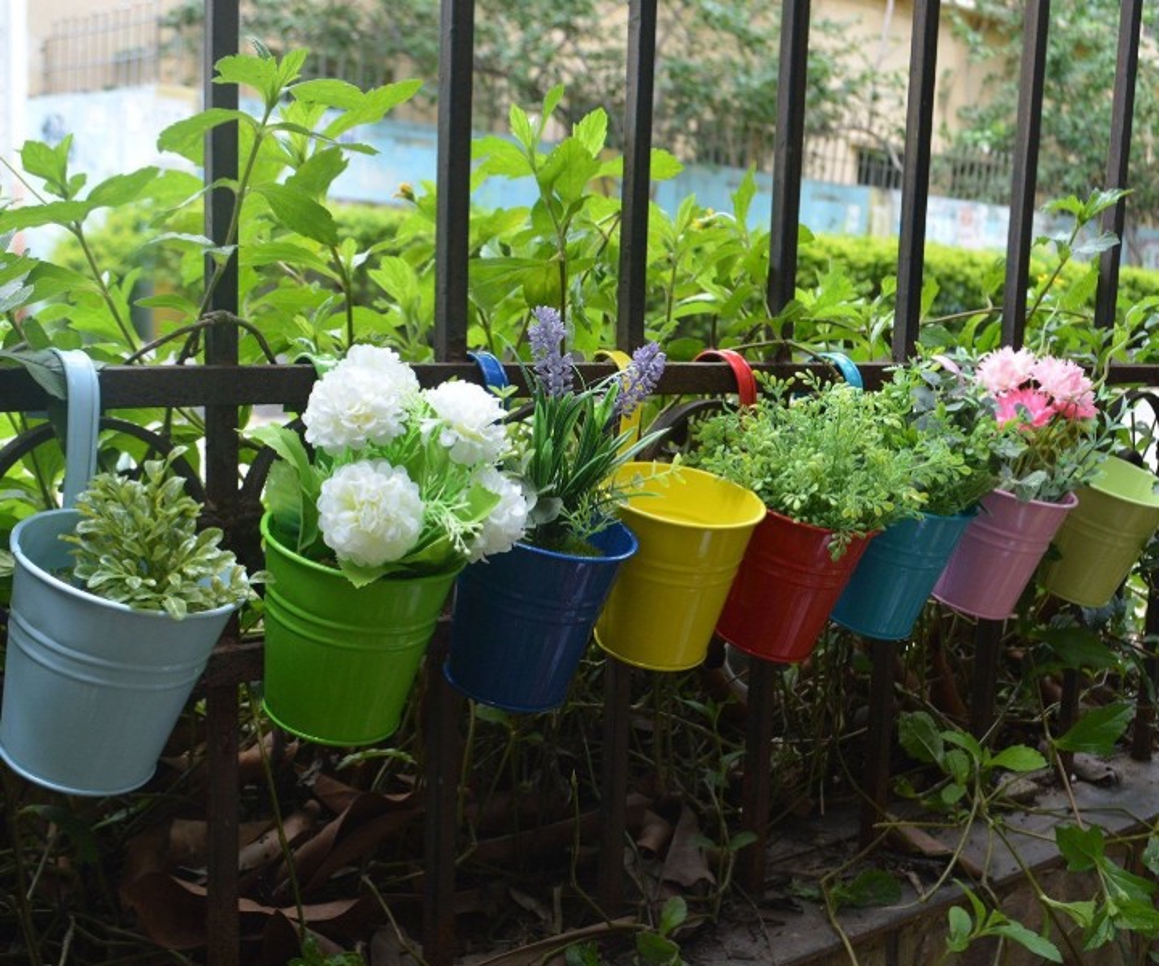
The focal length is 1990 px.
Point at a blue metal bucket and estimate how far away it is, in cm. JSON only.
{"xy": [530, 622], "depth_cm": 107.9}
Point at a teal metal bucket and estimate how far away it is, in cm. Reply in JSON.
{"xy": [899, 575], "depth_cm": 128.2}
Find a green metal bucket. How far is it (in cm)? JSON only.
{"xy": [342, 646], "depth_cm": 102.2}
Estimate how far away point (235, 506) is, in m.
1.14
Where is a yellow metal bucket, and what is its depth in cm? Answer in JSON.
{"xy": [675, 564], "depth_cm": 114.2}
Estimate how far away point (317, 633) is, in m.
1.02
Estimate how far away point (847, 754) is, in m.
1.59
